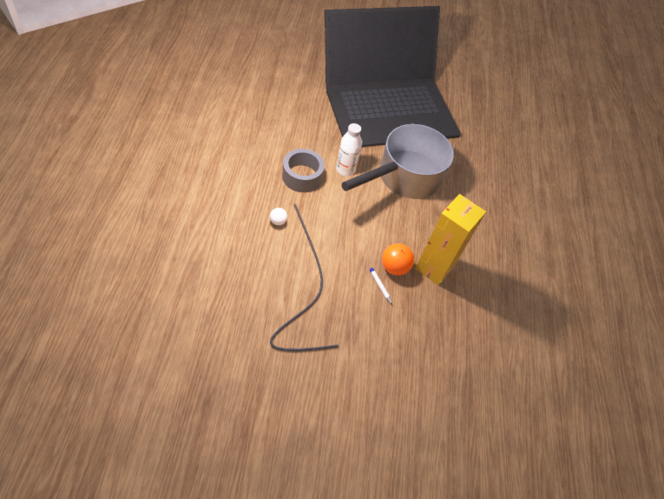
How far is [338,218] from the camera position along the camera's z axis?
1.319 m

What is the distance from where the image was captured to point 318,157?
4.447ft

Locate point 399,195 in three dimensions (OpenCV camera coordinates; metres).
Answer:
(0.171, -0.137, 1.384)

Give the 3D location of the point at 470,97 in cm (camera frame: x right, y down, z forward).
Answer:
(41.1, -45.1, 163.1)

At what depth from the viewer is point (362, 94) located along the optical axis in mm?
1559

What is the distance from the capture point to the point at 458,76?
1.679 metres

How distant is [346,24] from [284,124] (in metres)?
0.323

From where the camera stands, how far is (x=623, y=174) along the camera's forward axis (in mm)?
1533

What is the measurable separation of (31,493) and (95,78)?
1040 millimetres

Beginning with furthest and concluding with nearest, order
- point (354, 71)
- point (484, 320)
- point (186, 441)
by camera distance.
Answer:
1. point (354, 71)
2. point (484, 320)
3. point (186, 441)

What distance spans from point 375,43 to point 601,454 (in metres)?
1.157

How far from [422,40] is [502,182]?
1.565 ft

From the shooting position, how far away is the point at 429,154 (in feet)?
4.775

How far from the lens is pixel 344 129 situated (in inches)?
57.94

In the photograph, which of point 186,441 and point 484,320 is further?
point 484,320

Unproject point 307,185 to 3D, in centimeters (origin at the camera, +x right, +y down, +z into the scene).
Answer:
(-5.9, -15.5, 133.0)

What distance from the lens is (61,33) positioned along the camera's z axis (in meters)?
1.558

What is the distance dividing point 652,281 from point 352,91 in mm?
923

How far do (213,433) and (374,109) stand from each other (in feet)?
3.137

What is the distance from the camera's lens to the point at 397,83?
5.266 feet

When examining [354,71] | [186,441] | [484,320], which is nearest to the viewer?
[186,441]
